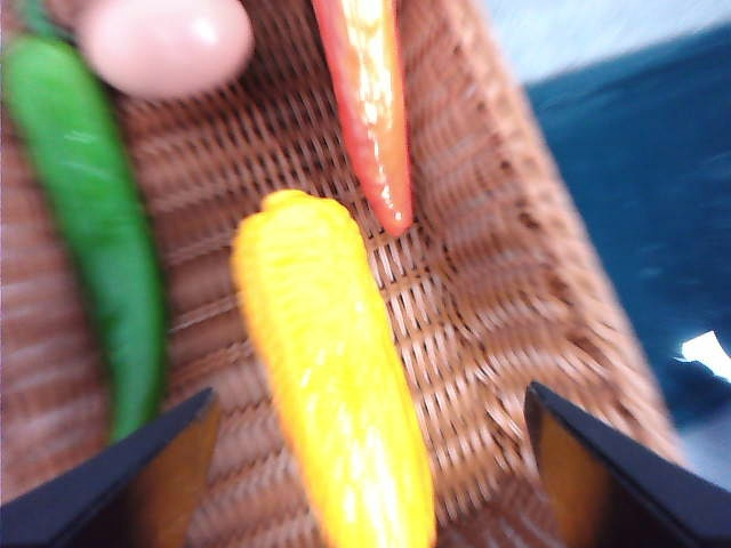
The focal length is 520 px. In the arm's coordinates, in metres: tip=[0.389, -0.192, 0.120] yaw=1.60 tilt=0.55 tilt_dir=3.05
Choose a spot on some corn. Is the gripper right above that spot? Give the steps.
Corn: pixel (332, 376)
Where the gripper would land: (367, 393)
Offset right in the image ~ -0.012 m
Offset up in the image ~ 0.005 m
Image right, in the arm's axes = (cos(yaw), sin(yaw)) = (cos(1.60), sin(1.60)) = (-0.029, 1.000)
Image up, in the arm's axes = (-sin(yaw), cos(yaw)) = (-1.000, -0.029)
Move = offset right * image right + offset up * image up = -0.012 * (-0.029, 1.000) + 0.005 * (-1.000, -0.029) = (-0.005, -0.012) m
Goal = tip + move = (0.389, -0.192) + (-0.005, -0.012) = (0.384, -0.204) m
Distance to move = sqrt((-0.005)**2 + (-0.012)**2) = 0.013 m
Lined up (within 0.02 m)? 0.013 < 0.02, so yes
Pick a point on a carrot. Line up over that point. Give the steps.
Carrot: pixel (366, 103)
Where the gripper would land: (367, 393)
Offset right in the image ~ -0.001 m
Offset up in the image ~ 0.105 m
Image right, in the arm's axes = (cos(yaw), sin(yaw)) = (cos(1.60), sin(1.60)) = (-0.029, 1.000)
Image up, in the arm's axes = (-sin(yaw), cos(yaw)) = (-1.000, -0.029)
Move = offset right * image right + offset up * image up = -0.001 * (-0.029, 1.000) + 0.105 * (-1.000, -0.029) = (-0.105, -0.004) m
Goal = tip + move = (0.389, -0.192) + (-0.105, -0.004) = (0.284, -0.196) m
Distance to move = sqrt((-0.105)**2 + (-0.004)**2) = 0.105 m
Lined up before the move (within 0.02 m)? 0.105 >= 0.02, so no
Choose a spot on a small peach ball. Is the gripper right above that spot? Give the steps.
Small peach ball: pixel (167, 42)
Where the gripper would land: (367, 393)
Offset right in the image ~ -0.072 m
Offset up in the image ~ 0.124 m
Image right, in the arm's axes = (cos(yaw), sin(yaw)) = (cos(1.60), sin(1.60)) = (-0.029, 1.000)
Image up, in the arm's axes = (-sin(yaw), cos(yaw)) = (-1.000, -0.029)
Move = offset right * image right + offset up * image up = -0.072 * (-0.029, 1.000) + 0.124 * (-1.000, -0.029) = (-0.122, -0.076) m
Goal = tip + move = (0.389, -0.192) + (-0.122, -0.076) = (0.267, -0.268) m
Distance to move = sqrt((-0.122)**2 + (-0.076)**2) = 0.144 m
Lined up (within 0.02 m)? 0.144 >= 0.02, so no
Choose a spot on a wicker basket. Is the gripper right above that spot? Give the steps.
Wicker basket: pixel (491, 297)
Where the gripper would land: (367, 393)
Offset right in the image ~ 0.049 m
Offset up in the image ~ 0.036 m
Image right, in the arm's axes = (cos(yaw), sin(yaw)) = (cos(1.60), sin(1.60)) = (-0.029, 1.000)
Image up, in the arm's axes = (-sin(yaw), cos(yaw)) = (-1.000, -0.029)
Move = offset right * image right + offset up * image up = 0.049 * (-0.029, 1.000) + 0.036 * (-1.000, -0.029) = (-0.037, 0.048) m
Goal = tip + move = (0.389, -0.192) + (-0.037, 0.048) = (0.352, -0.144) m
Distance to move = sqrt((-0.037)**2 + 0.048**2) = 0.061 m
Lined up (within 0.02 m)? 0.061 >= 0.02, so no
